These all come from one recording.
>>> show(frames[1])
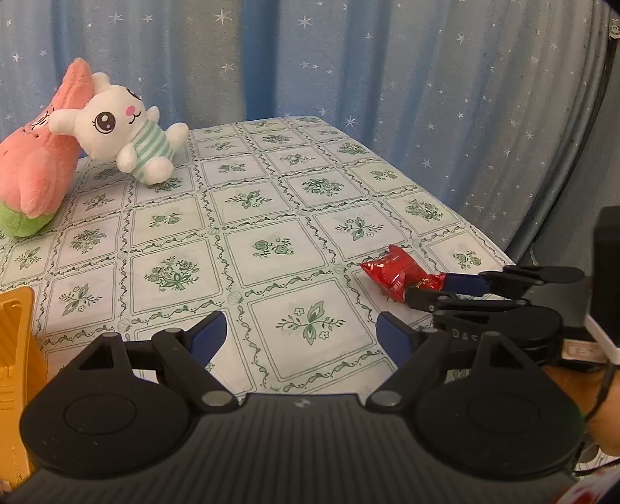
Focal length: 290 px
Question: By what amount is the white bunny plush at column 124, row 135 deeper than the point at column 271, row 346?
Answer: 8.4 cm behind.

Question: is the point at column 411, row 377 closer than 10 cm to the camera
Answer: Yes

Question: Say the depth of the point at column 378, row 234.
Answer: Depth: 31.2 cm.

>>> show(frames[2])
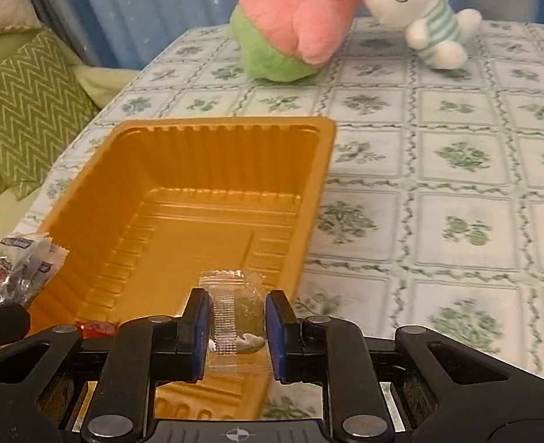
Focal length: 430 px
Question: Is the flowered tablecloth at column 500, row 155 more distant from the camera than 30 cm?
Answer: Yes

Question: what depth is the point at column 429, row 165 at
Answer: About 37.5 cm from the camera.

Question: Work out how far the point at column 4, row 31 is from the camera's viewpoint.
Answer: About 103.5 cm.

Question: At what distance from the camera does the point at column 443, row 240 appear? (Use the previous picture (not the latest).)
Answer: 31.4 cm.

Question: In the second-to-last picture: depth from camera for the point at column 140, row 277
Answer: Around 24.1 cm.

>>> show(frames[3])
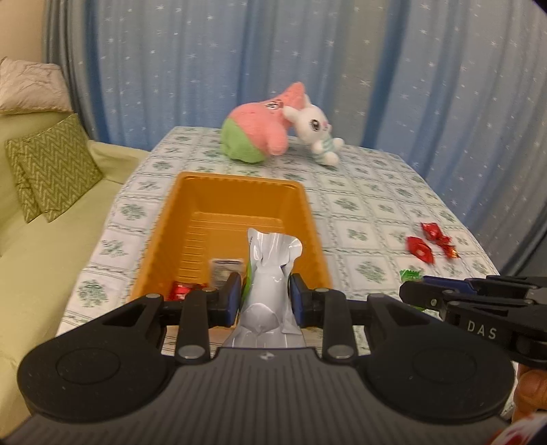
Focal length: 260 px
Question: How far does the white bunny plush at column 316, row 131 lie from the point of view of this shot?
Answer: I'd say 58.2 cm.

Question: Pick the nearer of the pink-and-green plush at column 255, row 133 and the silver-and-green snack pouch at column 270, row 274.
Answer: Should be the silver-and-green snack pouch.

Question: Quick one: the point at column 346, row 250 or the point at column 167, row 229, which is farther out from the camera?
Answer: Farther: the point at column 346, row 250

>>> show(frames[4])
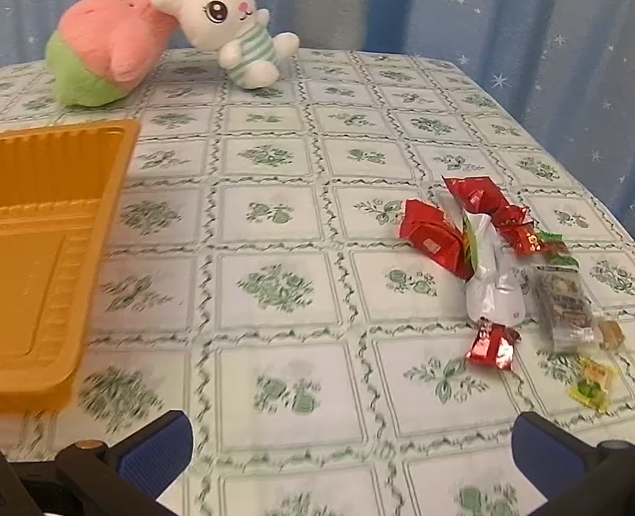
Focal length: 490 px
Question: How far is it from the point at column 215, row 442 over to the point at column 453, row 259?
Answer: Roughly 22.6 cm.

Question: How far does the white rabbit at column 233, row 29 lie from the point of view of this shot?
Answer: Its depth is about 54.6 cm.

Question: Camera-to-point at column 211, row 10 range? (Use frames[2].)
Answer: About 94.9 cm.

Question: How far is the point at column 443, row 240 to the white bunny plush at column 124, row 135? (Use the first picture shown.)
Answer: ~41.1 cm

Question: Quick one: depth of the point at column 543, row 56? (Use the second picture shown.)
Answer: Roughly 48.7 cm.

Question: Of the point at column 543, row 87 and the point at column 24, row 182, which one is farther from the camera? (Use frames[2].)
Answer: The farther one is the point at column 24, row 182.

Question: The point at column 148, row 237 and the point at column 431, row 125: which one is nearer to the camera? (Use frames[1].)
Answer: The point at column 148, row 237 is closer.

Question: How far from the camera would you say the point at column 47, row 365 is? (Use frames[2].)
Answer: The point at column 47, row 365 sits about 7.1 cm away.

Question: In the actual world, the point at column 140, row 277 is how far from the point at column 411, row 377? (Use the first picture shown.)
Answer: I get 25.1 cm.

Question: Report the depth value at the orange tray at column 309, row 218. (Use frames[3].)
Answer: Its depth is about 36.6 cm.

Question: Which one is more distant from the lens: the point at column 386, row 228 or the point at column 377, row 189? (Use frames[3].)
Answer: I'd go with the point at column 377, row 189.

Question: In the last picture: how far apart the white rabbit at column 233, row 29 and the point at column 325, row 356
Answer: Looks like 42.8 cm.

